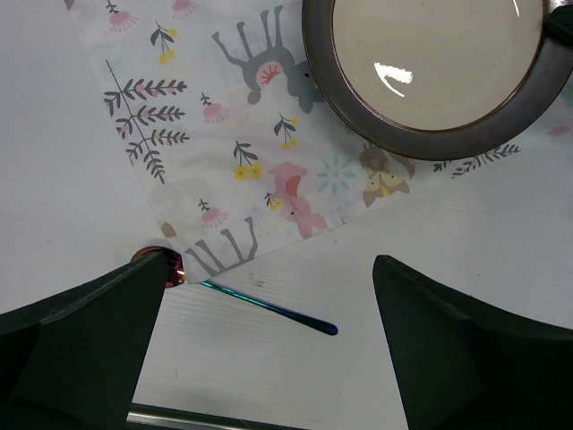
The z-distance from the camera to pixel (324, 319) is 35 cm.
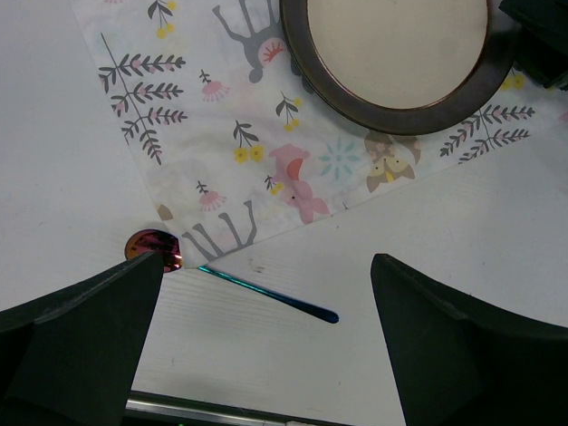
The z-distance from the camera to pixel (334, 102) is 30 cm.
